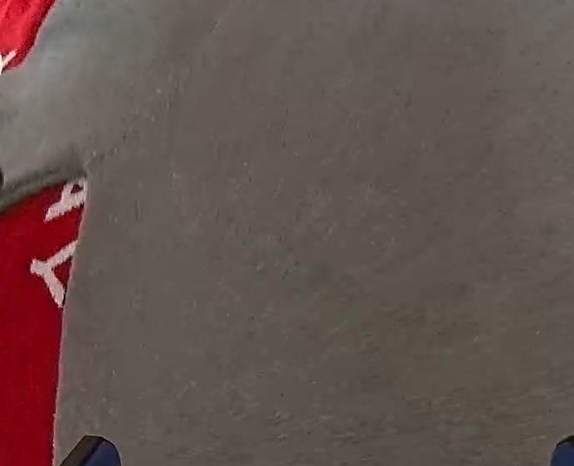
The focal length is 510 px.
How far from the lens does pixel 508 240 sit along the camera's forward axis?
0.456ft

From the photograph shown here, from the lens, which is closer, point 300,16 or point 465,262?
point 465,262

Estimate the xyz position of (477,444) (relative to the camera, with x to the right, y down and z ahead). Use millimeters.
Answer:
(53, 58, 127)

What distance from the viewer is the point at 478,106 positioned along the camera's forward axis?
15.3 cm

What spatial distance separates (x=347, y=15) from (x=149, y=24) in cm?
10.2

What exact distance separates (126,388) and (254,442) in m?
0.054

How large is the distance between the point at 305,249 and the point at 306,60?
0.072 m

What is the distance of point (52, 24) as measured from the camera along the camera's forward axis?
26.1 cm

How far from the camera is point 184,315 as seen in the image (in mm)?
169

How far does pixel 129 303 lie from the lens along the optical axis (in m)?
0.179

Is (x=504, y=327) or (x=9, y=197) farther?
(x=9, y=197)

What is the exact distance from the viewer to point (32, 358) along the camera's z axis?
0.202 meters

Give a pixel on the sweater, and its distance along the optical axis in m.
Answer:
(472, 270), 0.140 m

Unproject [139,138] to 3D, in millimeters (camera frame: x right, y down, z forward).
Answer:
(-60, -39, 202)

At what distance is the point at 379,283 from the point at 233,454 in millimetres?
71

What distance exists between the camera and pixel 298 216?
0.538 ft

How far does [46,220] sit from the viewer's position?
8.69 inches

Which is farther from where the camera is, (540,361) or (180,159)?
(180,159)
